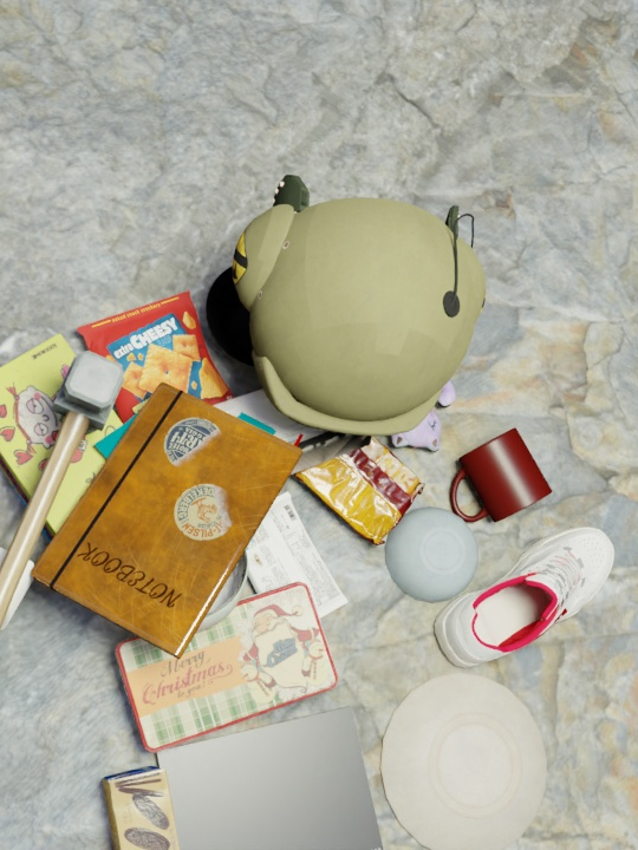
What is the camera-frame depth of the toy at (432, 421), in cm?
122.7
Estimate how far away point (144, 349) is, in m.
1.140
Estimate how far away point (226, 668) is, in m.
1.055
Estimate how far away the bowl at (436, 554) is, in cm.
118.1
